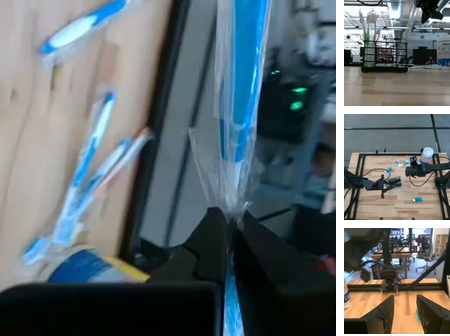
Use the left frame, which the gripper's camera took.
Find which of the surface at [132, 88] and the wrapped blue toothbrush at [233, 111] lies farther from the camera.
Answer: the surface at [132, 88]
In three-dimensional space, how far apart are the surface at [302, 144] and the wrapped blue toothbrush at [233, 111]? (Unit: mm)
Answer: 2949 millimetres
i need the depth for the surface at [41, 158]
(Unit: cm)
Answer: 32.8 centimetres
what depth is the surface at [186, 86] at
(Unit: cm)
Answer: 48.6 centimetres
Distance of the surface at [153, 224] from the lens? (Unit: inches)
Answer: 20.3 inches
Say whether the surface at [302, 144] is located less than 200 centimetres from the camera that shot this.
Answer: no
